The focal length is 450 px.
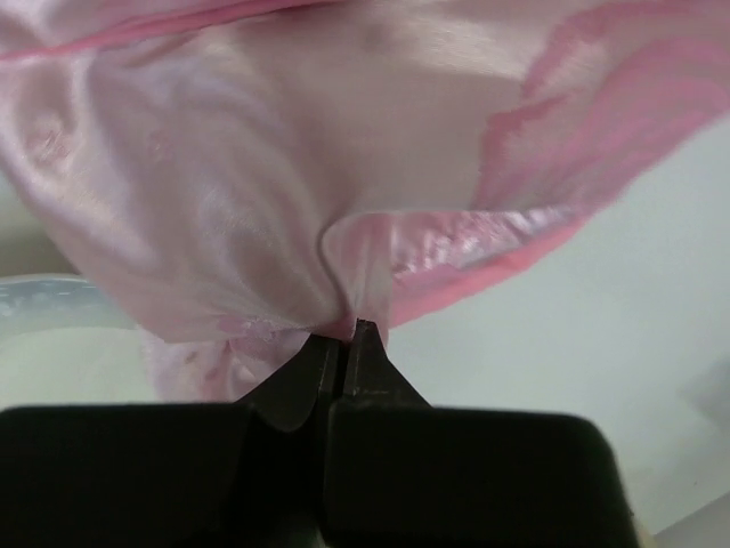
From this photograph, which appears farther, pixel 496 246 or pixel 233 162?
pixel 496 246

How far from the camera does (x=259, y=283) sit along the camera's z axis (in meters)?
0.17

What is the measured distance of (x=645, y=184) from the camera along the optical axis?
0.25m

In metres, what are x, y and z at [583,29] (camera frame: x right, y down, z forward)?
(0.096, -0.109, 0.194)

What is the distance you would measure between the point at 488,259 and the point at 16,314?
22.8 cm

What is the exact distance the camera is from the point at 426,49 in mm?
182

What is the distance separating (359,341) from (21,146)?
0.14 m

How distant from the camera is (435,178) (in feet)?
0.70

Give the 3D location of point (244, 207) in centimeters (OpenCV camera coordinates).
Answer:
(-4.6, -2.7, 17.3)

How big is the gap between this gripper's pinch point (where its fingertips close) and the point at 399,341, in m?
0.13

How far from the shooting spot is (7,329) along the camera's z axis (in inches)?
8.06

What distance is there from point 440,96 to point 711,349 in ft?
1.18

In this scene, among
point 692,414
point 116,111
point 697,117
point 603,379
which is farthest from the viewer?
point 692,414

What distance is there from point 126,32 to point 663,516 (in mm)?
924

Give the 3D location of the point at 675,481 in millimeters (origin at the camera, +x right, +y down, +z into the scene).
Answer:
(421, 275, 601)

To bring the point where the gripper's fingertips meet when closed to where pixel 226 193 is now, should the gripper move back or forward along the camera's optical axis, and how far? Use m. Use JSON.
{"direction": "forward", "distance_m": 0.023}

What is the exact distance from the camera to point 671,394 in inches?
16.73

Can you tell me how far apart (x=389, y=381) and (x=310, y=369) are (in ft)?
0.06

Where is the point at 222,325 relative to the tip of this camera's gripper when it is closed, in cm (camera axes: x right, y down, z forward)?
(-5.1, 0.3, 3.1)

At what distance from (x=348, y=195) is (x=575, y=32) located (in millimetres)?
122

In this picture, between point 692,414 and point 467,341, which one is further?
point 692,414

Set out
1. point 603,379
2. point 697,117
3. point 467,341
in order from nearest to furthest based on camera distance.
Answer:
point 697,117 < point 467,341 < point 603,379

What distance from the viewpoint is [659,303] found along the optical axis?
0.33 m

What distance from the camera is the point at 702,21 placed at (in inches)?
7.99

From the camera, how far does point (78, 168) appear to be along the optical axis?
0.534ft

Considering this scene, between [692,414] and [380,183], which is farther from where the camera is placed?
[692,414]

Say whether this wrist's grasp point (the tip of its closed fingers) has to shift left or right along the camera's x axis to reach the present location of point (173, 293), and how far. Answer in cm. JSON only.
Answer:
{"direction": "left", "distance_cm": 7.0}
